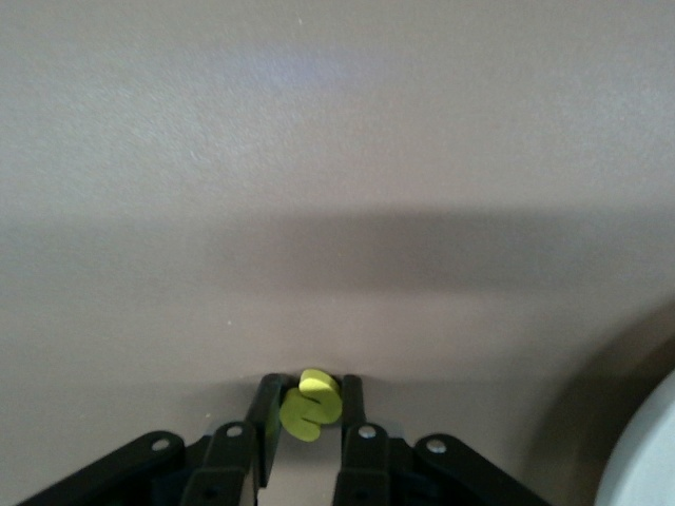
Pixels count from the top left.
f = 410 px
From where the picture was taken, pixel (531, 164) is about 15 cm away.
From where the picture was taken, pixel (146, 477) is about 10 cm away.
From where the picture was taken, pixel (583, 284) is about 15 cm away.
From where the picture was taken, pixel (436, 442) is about 11 cm away.
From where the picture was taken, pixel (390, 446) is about 12 cm away.
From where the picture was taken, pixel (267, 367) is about 16 cm away.
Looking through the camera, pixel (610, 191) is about 15 cm away.
